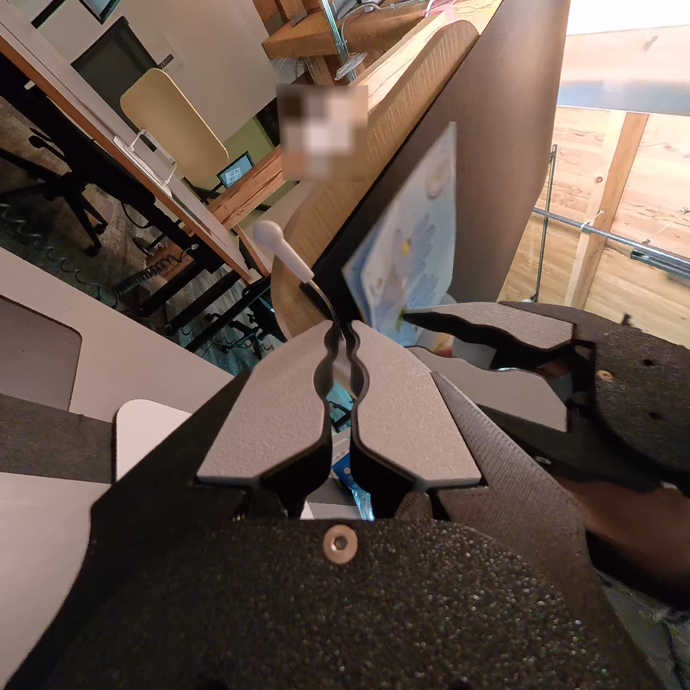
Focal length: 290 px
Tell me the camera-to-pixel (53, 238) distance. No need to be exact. The camera is 1.5 m from pixel (53, 238).
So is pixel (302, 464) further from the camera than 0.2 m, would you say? No
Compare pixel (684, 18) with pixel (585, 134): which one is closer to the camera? Pixel (684, 18), it seems.
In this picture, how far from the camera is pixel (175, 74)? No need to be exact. Looks like 4.8 m.
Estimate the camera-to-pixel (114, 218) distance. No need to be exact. The depth is 2.3 m.
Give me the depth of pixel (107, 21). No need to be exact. Estimated at 4.0 m.
